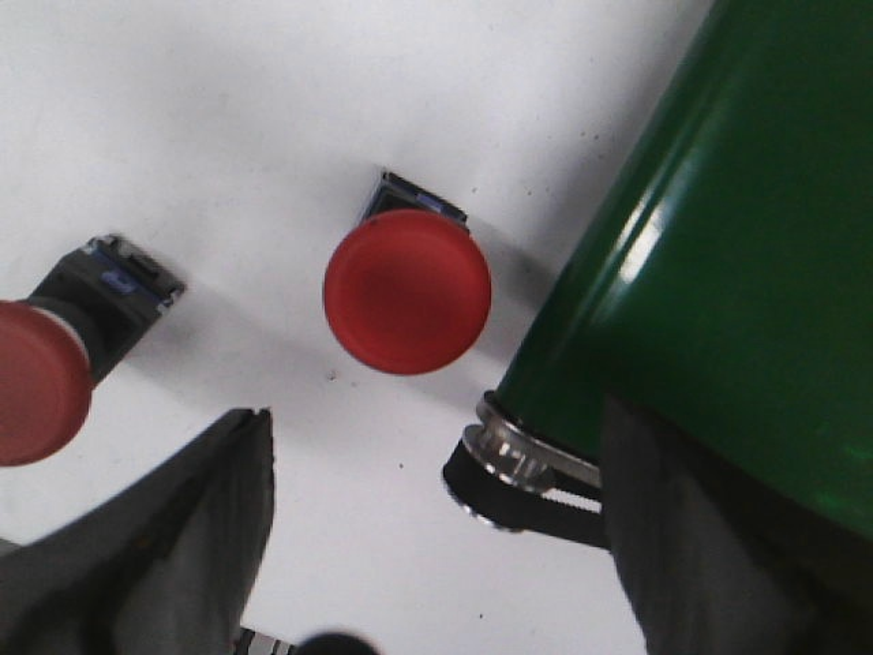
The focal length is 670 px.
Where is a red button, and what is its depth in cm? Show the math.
Pixel: (407, 280)
Opposite edges: (323, 292), (490, 292)
Apparent size = 490 - 323 = 167 px
Actual size ~ 3.8 cm
Depth = focal length * actual size / apparent size = 670 * 3.8 / 167 = 15.2 cm
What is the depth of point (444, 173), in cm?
21.9
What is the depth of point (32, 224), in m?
0.211
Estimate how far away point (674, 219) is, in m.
0.158
